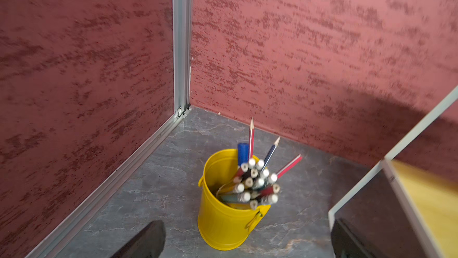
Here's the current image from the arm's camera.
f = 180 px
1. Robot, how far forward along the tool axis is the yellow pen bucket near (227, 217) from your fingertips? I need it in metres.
0.09
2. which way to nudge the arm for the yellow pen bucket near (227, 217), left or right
left
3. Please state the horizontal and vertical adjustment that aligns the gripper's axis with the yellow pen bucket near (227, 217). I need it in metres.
left: 0.03 / down: 0.10
